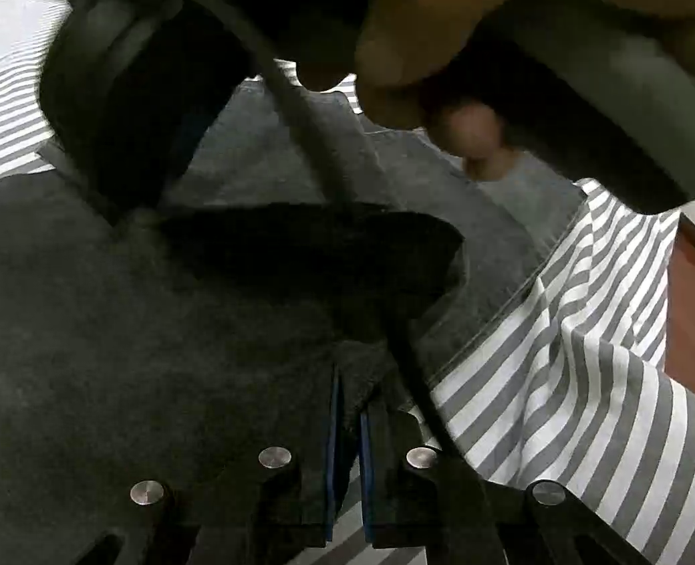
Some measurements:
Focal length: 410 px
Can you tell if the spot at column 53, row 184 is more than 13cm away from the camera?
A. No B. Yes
B. Yes
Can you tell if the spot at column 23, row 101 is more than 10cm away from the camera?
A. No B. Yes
B. Yes
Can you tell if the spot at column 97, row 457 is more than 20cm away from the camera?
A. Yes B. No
B. No
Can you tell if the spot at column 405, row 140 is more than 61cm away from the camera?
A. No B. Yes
A. No
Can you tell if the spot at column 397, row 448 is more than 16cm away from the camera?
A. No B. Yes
A. No
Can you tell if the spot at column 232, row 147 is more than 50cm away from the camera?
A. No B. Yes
A. No
